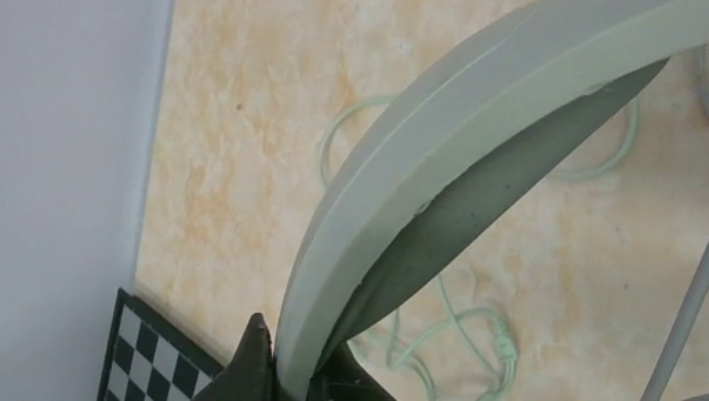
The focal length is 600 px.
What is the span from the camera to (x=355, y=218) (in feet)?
0.308

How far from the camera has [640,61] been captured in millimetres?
83

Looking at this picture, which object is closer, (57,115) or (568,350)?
(568,350)

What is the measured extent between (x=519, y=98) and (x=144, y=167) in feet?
2.059

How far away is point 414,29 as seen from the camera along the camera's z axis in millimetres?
448

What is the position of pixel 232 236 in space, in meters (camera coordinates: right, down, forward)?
(-0.117, 0.035, 0.561)

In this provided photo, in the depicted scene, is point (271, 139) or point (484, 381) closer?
point (484, 381)

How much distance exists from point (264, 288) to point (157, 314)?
160 millimetres

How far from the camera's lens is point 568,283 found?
1.228 feet

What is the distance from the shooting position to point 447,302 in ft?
1.384

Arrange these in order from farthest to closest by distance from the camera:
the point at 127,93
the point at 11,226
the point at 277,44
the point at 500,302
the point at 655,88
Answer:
the point at 127,93 > the point at 11,226 > the point at 277,44 > the point at 500,302 > the point at 655,88

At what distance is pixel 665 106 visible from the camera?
349 mm

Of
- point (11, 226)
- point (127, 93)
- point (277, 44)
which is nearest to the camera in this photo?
point (277, 44)

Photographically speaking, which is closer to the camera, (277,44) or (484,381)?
(484,381)

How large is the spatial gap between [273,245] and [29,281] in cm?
28.2

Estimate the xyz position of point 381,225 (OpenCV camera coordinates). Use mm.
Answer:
(4, 4, 91)

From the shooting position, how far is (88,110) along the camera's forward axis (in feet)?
1.987

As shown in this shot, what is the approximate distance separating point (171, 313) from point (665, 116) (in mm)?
483

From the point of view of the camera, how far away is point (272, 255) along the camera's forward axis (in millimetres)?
527

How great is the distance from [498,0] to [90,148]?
43.3 centimetres

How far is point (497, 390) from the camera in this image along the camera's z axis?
1.306ft

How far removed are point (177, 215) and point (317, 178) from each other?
7.70 inches

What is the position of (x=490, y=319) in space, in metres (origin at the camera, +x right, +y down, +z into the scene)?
(0.090, 0.080, 0.403)
